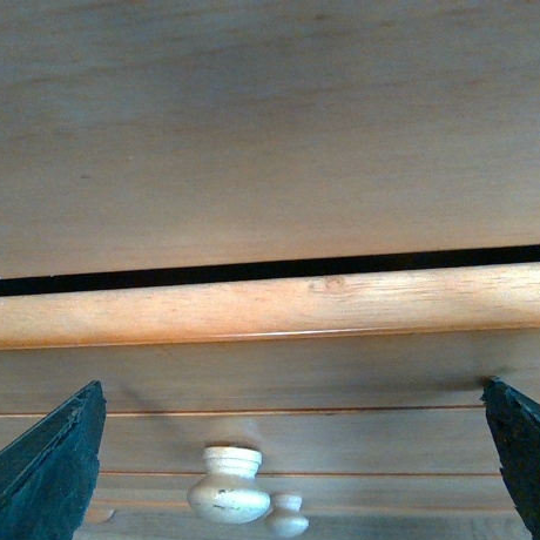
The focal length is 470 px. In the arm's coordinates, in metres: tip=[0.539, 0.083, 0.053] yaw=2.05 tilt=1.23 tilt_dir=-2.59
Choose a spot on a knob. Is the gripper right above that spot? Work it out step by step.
Knob: pixel (230, 484)
Where the gripper would land: (285, 392)
Error right in the picture ~ -0.021 m
Error up in the picture ~ -0.006 m
Picture right, in the arm's axes = (cos(yaw), sin(yaw)) = (cos(2.05), sin(2.05)) = (-0.461, 0.887)
Picture up, in the arm's axes = (-sin(yaw), cos(yaw)) = (-0.887, -0.461)
Move = error right * picture right + error up * picture up = -0.021 * (-0.461, 0.887) + (-0.006) * (-0.887, -0.461) = (0.015, -0.016) m
Target = tip + move = (0.539, 0.083) + (0.015, -0.016) = (0.554, 0.067) m
Length of the move = sqrt(0.015**2 + (-0.016)**2) = 0.022 m
Lined up (within 0.02 m)? 0.022 >= 0.02, so no
